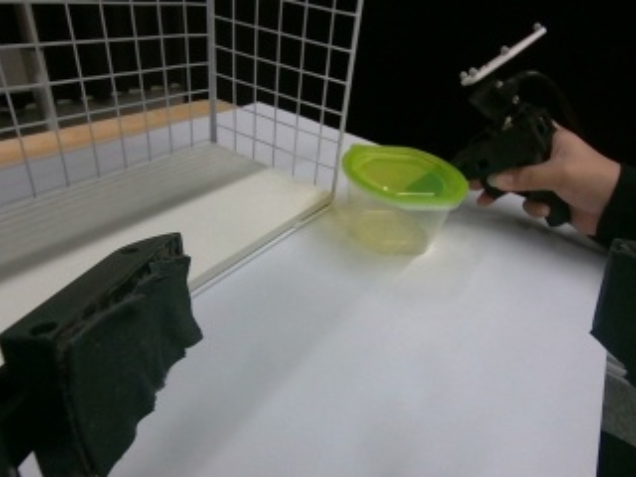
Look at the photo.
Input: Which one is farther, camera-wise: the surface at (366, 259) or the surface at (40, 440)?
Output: the surface at (366, 259)
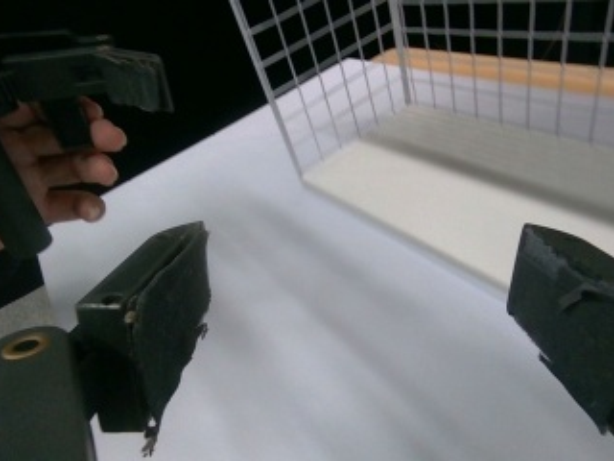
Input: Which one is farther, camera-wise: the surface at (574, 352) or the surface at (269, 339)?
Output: the surface at (269, 339)
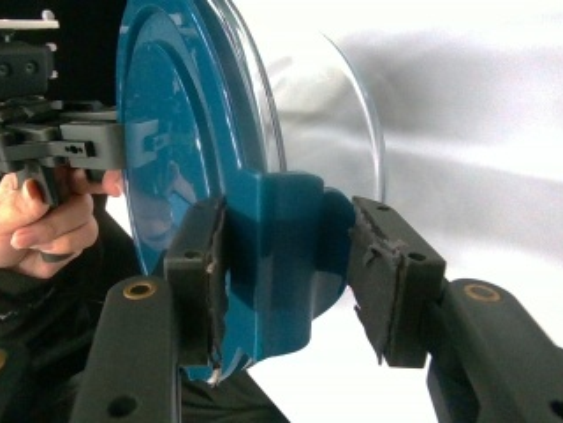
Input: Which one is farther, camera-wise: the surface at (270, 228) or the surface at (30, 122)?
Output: the surface at (30, 122)
